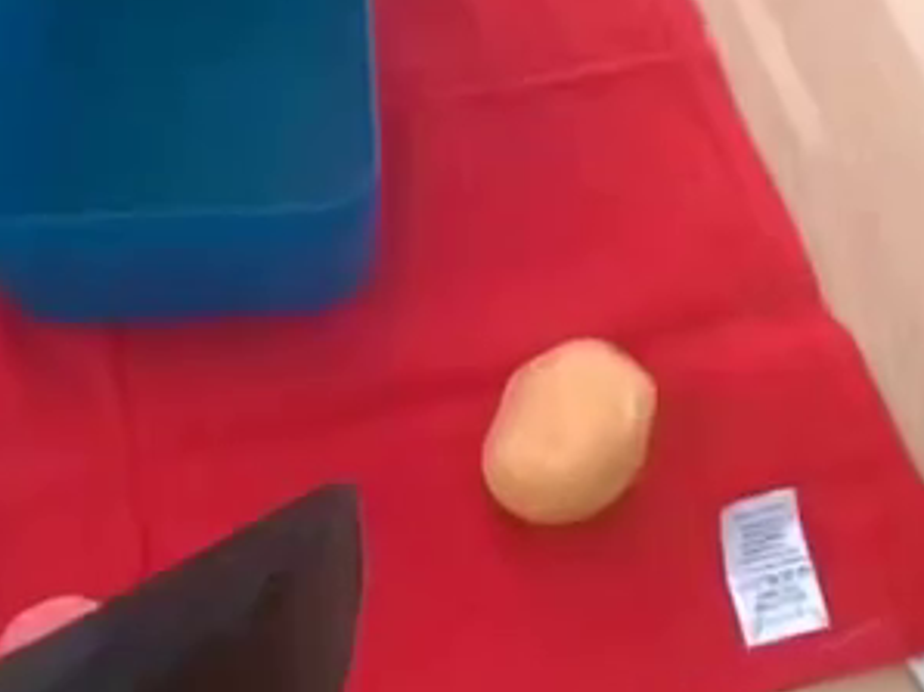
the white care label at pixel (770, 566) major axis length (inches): 1.6
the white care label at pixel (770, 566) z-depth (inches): 11.4
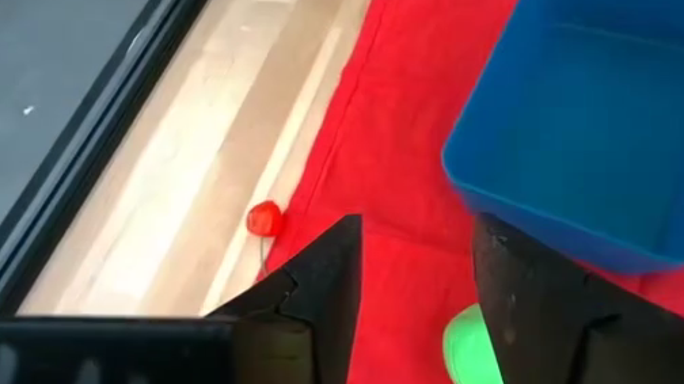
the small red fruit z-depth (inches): 11.3
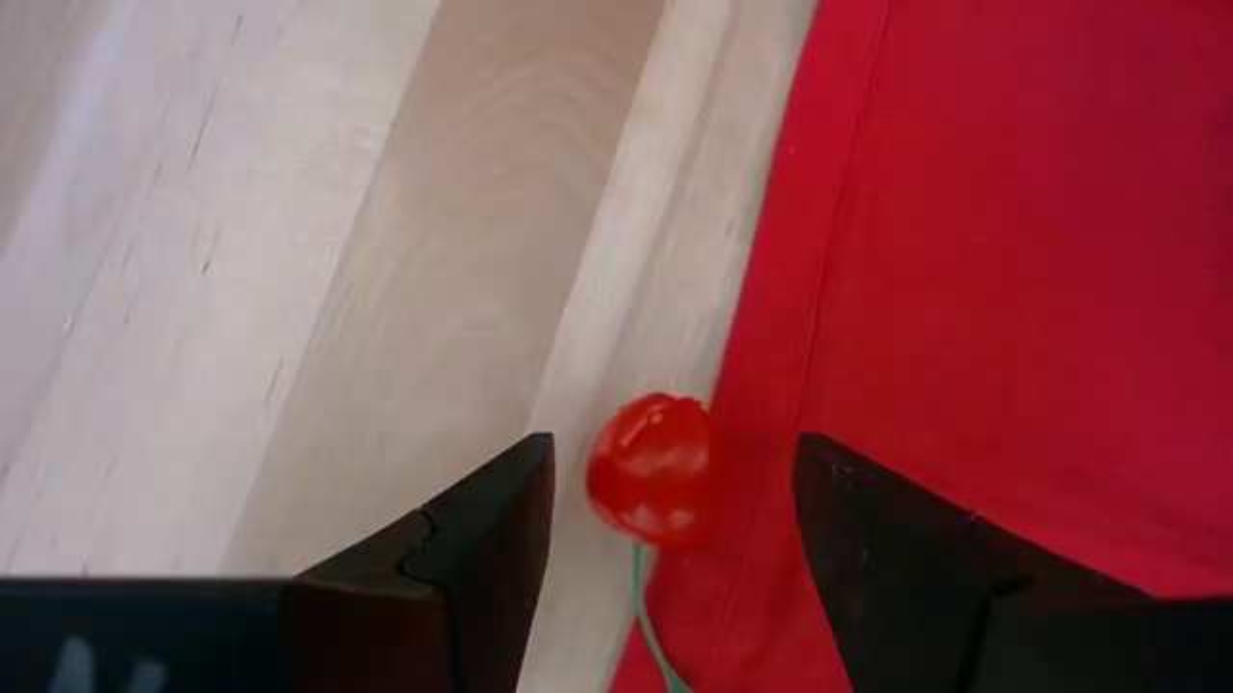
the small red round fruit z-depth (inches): 4.0
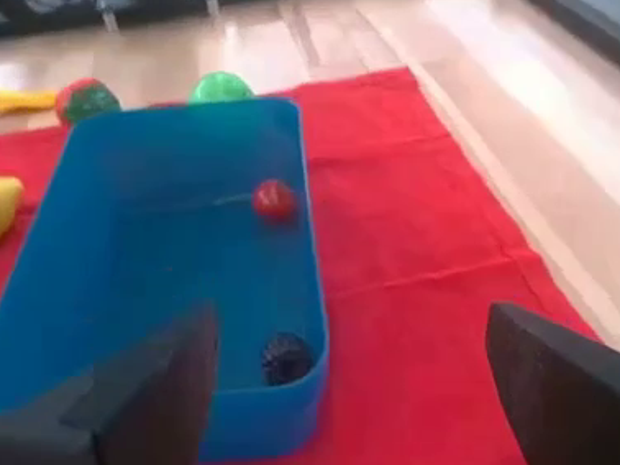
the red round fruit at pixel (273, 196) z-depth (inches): 12.3
